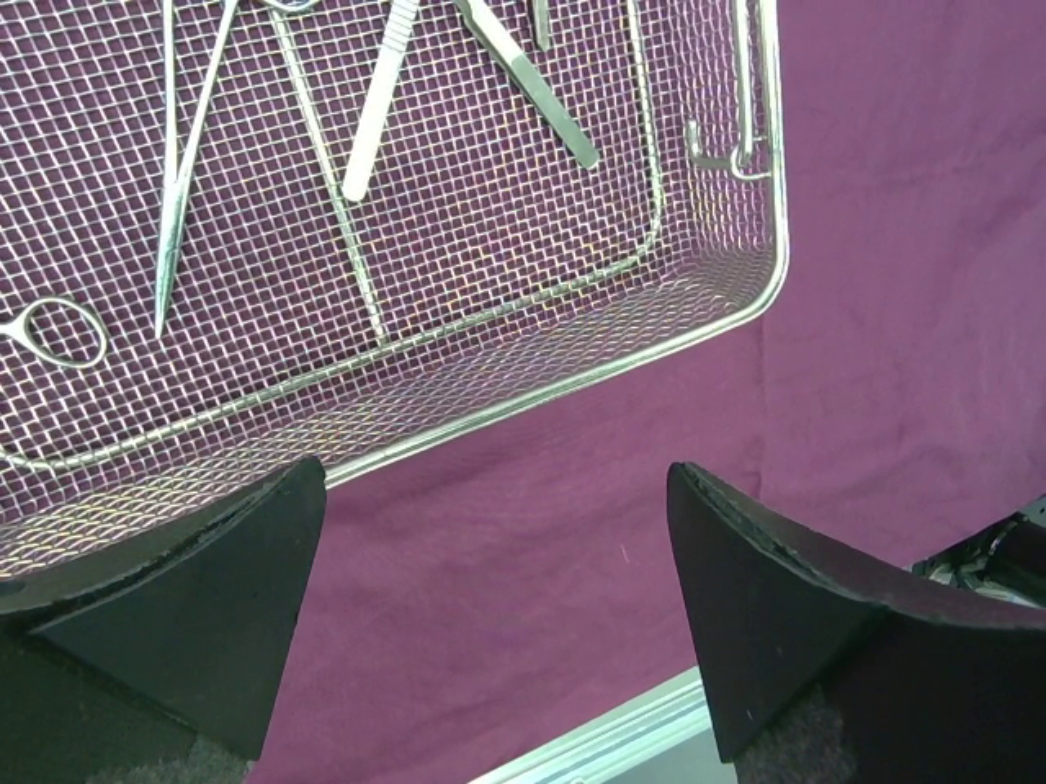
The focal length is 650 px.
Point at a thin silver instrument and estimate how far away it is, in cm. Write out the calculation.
Position in the image: (30, 347)
Edge pixels: (44, 359), (70, 300)
Size in pixels = √((70 - 44)² + (359 - 300)²) = 64 px
Actual size ≈ 2.4 cm
Distance = focal length × actual size / size in pixels = 650 × 2.4 / 64 = 24.4 cm
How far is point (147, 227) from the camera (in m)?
0.235
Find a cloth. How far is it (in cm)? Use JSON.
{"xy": [492, 600], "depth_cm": 35.1}
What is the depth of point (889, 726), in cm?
6.3
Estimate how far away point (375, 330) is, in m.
0.278
